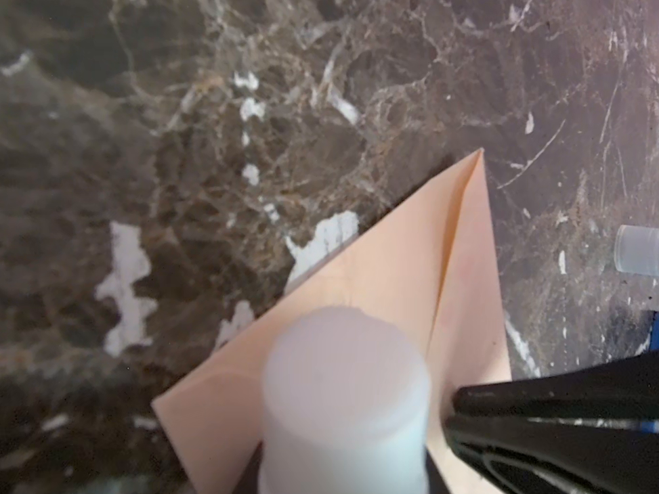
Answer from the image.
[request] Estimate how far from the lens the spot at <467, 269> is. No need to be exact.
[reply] 145 millimeters
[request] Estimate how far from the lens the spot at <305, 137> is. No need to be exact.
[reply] 99 millimeters
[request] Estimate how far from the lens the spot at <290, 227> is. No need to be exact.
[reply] 99 millimeters
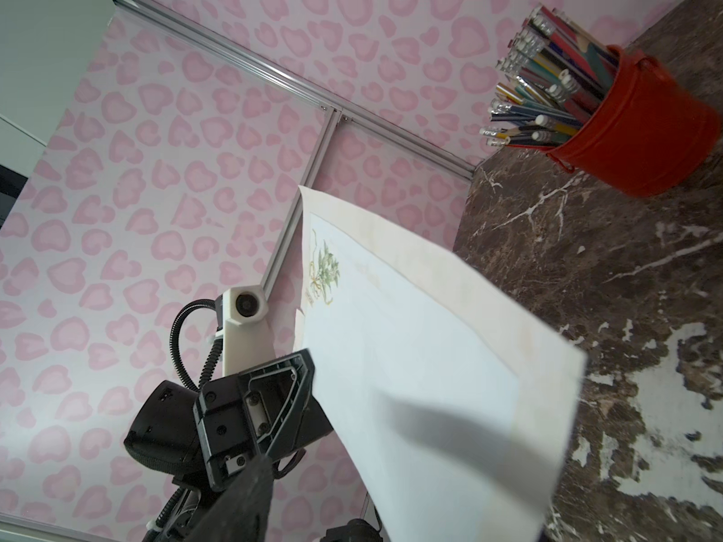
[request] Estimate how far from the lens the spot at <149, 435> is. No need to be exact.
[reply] 266 millimeters
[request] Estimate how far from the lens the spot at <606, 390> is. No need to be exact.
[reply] 286 millimeters
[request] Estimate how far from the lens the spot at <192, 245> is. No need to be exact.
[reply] 716 millimeters
